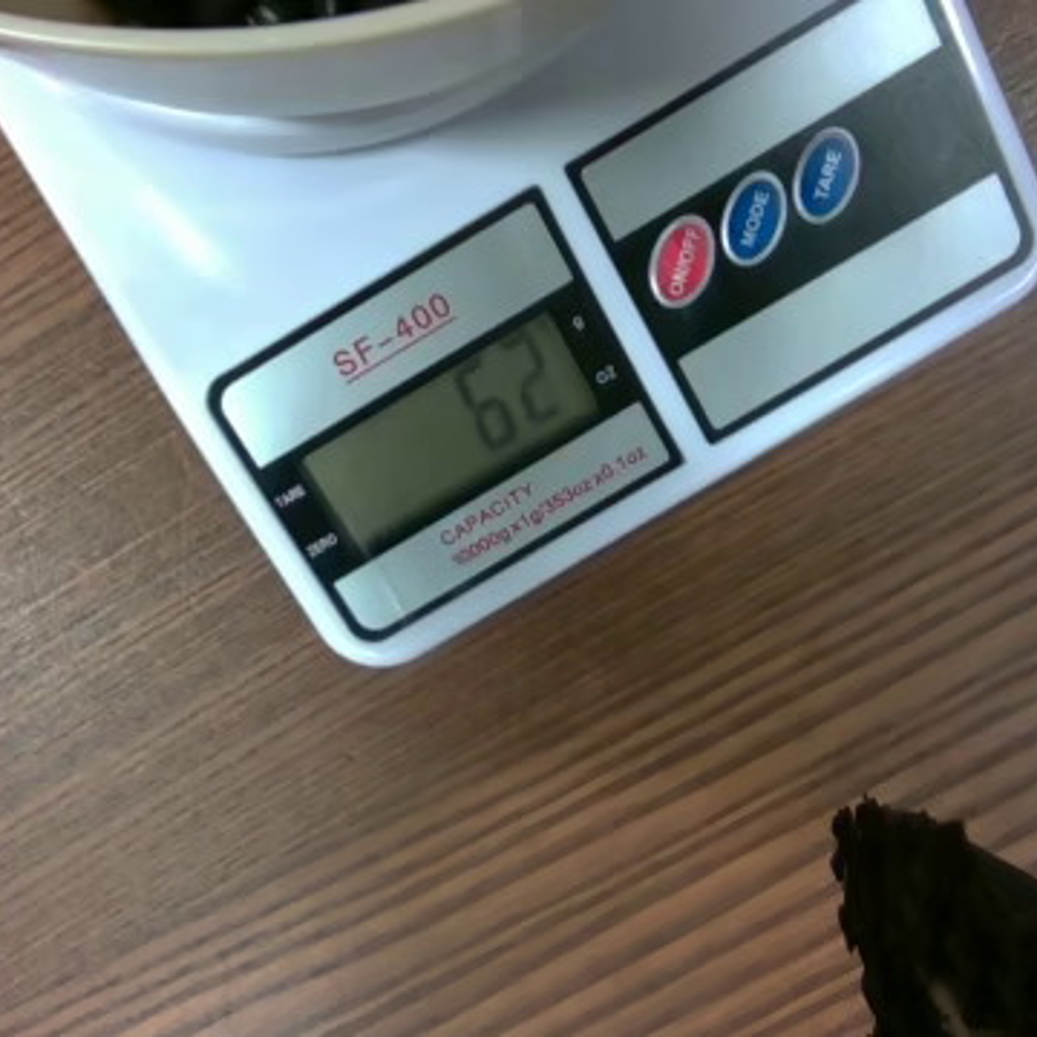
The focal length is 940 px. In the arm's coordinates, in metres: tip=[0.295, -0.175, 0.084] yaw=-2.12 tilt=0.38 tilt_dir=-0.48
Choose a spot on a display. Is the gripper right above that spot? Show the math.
Display: at (508, 401)
Where the gripper would land: (441, 655)
Error right in the picture ≈ 0.012 m
Error up in the picture ≈ 0.049 m
Picture right, in the arm's axes = (cos(yaw), sin(yaw)) = (cos(-2.12), sin(-2.12)) = (-0.522, -0.853)
Picture up, in the arm's axes = (-sin(yaw), cos(yaw)) = (0.853, -0.522)
Move = error right × picture right + error up × picture up = 0.012 × (-0.522, -0.853) + 0.049 × (0.853, -0.522) = (0.036, -0.036) m
Target = tip + move = (0.295, -0.175) + (0.036, -0.036) = (0.331, -0.211) m
Length of the move = √(0.036² + (-0.036)²) = 0.051 m
Lined up (within 0.02 m)? 0.051 ≥ 0.02, so no
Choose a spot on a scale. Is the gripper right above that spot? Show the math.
Scale: at (491, 326)
Where the gripper would land: (441, 655)
Error right in the picture ≈ 0.009 m
Error up in the picture ≈ 0.062 m
Picture right, in the arm's axes = (cos(yaw), sin(yaw)) = (cos(-2.12), sin(-2.12)) = (-0.522, -0.853)
Picture up, in the arm's axes = (-sin(yaw), cos(yaw)) = (0.853, -0.522)
Move = error right × picture right + error up × picture up = 0.009 × (-0.522, -0.853) + 0.062 × (0.853, -0.522) = (0.048, -0.040) m
Target = tip + move = (0.295, -0.175) + (0.048, -0.040) = (0.343, -0.215) m
Length of the move = √(0.048² + (-0.040)²) = 0.062 m
Lined up (within 0.02 m)? 0.062 ≥ 0.02, so no
